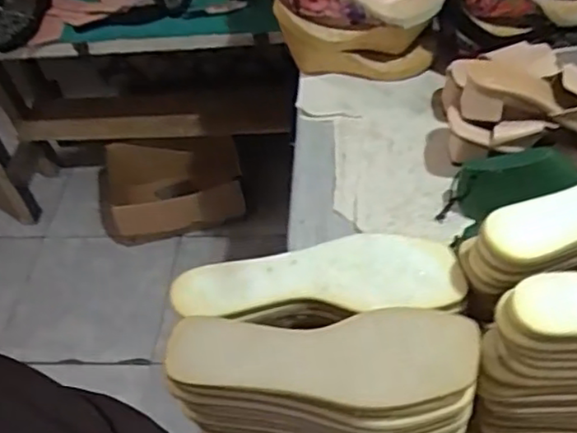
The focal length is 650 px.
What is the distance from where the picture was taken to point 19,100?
182.1cm

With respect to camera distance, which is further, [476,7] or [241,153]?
[241,153]

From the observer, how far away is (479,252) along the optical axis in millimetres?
525

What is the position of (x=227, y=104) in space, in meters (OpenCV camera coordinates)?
(-0.167, -0.309, 1.796)

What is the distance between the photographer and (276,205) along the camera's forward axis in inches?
69.45

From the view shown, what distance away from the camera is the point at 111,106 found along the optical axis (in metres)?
1.82

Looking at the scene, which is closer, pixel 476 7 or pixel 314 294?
pixel 314 294

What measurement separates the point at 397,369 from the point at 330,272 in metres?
0.11

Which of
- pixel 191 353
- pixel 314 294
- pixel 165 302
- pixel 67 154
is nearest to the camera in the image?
pixel 191 353

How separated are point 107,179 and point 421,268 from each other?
5.156 ft

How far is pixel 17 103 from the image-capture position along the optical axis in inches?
71.88

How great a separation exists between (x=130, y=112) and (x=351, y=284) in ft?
4.43

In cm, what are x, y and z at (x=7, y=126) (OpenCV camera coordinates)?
(-86.4, -27.8, 204.5)

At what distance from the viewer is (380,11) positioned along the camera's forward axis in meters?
0.95

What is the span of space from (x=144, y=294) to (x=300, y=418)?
121.9cm

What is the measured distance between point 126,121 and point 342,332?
136.4cm

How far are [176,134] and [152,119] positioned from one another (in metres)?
0.07

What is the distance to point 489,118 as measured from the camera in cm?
81.0

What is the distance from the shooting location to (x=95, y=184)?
198.2 cm

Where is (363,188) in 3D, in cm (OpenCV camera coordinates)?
(10.0, -3.8, 86.4)

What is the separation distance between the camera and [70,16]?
4.642 feet

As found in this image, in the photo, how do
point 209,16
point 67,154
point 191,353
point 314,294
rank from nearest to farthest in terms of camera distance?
point 191,353 → point 314,294 → point 209,16 → point 67,154
